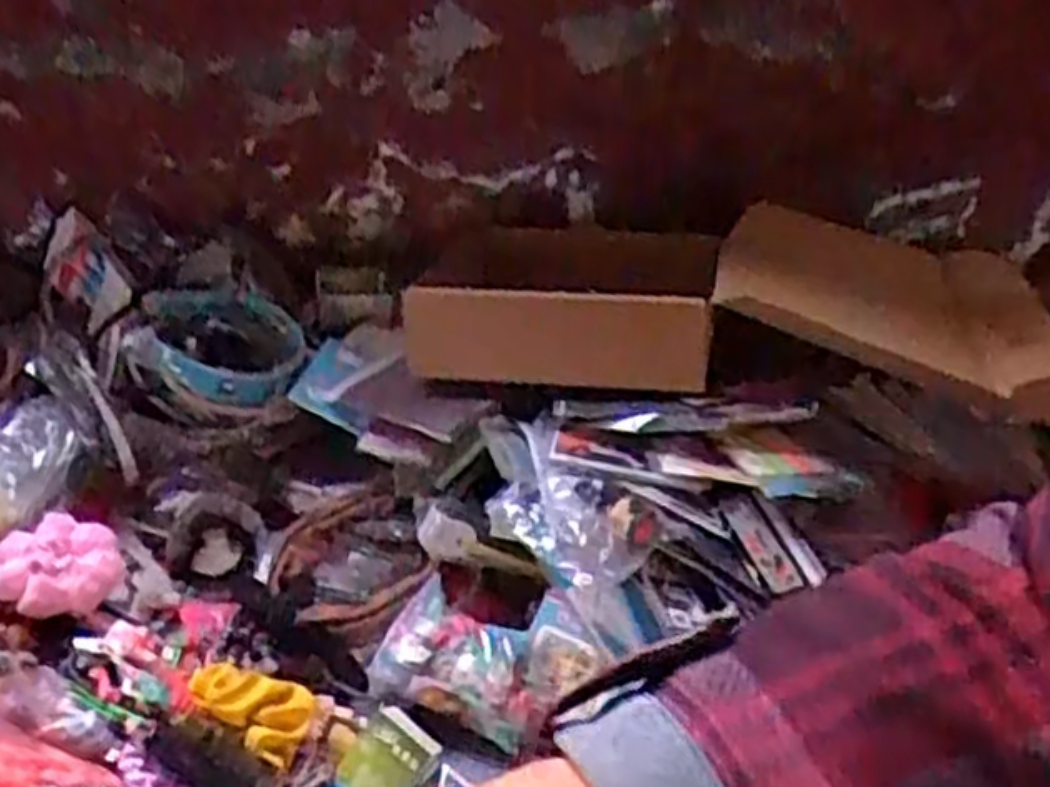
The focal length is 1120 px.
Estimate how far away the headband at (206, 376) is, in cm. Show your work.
Edge pixels: (122, 349), (308, 349)
Real span ~ 18.0 cm
Apparent span = 308 - 122 = 186 px
Depth = focal length * real span / apparent span = 1120 * 18.0 / 186 = 108.4 cm
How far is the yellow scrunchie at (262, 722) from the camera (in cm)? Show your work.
Edge pixels: (198, 667), (306, 740)
Real span ~ 9.5 cm
Apparent span = sqrt((306 - 198)**2 + (740 - 667)**2) = 130 px
Depth = focal length * real span / apparent span = 1120 * 9.5 / 130 = 81.8 cm
